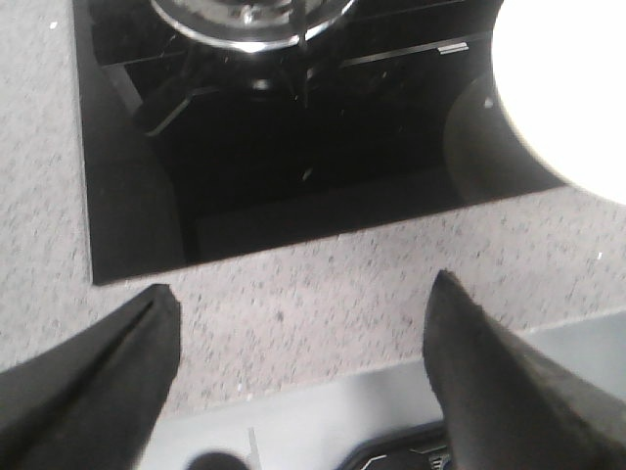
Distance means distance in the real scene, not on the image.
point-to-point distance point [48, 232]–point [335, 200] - 188 millimeters.
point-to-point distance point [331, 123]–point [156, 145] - 123 millimeters.
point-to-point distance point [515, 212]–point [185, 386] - 234 millimeters.
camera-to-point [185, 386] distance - 280 millimeters.
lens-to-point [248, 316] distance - 295 millimeters.
